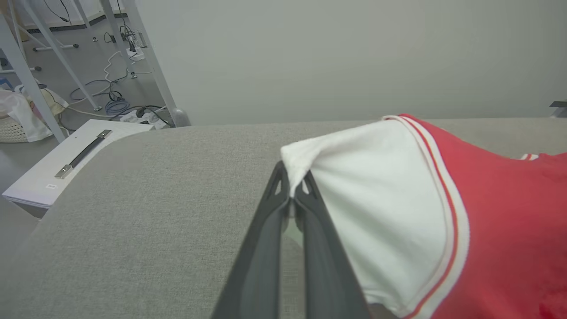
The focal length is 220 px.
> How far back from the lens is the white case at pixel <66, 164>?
Close to 0.586 m.
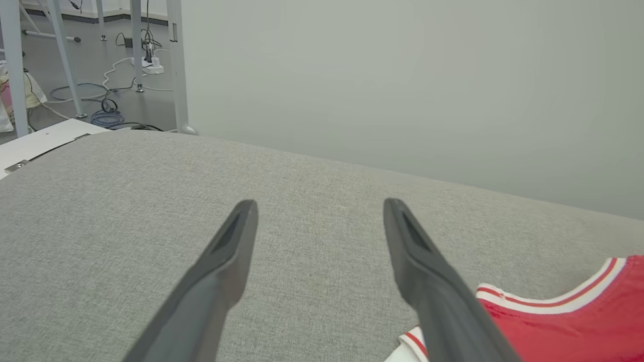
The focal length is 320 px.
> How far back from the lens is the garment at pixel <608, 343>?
Close to 0.235 m.
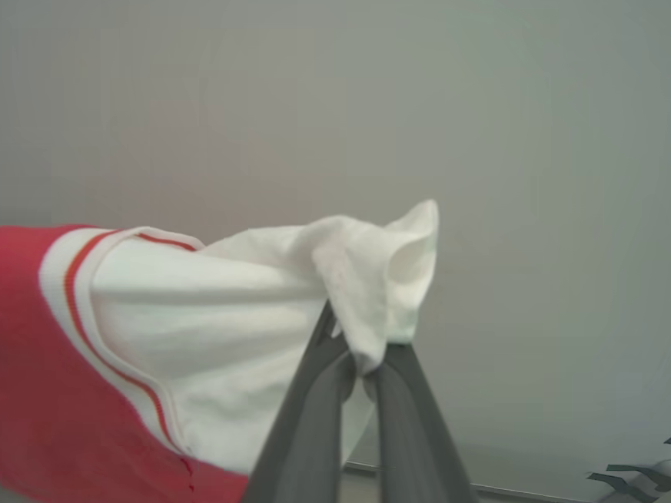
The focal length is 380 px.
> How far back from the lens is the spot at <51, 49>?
Close to 0.244 m.
